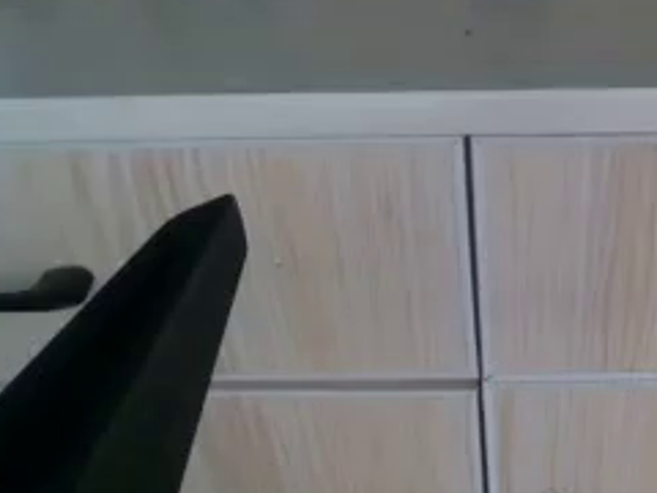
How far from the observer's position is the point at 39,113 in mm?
325

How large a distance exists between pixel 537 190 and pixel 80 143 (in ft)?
0.498

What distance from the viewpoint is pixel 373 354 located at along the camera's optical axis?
0.356 metres

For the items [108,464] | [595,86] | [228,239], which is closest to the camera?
[108,464]

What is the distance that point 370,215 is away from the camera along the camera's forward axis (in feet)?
1.012

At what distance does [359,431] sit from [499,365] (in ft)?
0.253

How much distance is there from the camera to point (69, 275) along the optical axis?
0.354 m

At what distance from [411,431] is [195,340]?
11.18 inches

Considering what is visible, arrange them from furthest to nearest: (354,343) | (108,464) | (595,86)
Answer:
(354,343)
(595,86)
(108,464)

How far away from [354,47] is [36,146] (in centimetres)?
11.0

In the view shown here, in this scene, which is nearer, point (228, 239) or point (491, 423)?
point (228, 239)

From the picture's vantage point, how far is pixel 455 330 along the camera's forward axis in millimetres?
336

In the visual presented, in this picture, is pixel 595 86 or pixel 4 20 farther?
pixel 4 20

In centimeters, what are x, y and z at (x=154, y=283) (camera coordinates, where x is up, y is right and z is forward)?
(-0.4, -1.9, 10.8)

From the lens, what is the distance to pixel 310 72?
31.6cm

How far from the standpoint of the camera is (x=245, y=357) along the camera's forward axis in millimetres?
372

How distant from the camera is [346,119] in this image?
30.3cm

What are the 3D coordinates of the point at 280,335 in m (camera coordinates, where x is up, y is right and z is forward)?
(-0.035, -0.017, 0.360)

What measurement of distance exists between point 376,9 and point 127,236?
12.4 cm

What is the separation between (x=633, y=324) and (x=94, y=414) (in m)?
0.258

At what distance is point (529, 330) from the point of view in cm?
32.6

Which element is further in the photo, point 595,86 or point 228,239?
point 595,86

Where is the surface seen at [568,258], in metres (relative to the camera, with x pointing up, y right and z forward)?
(-0.004, 0.082, 0.299)
